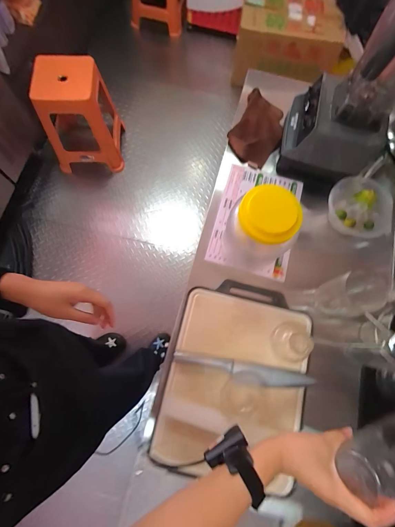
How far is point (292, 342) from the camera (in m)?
0.536
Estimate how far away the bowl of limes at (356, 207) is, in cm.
67.9
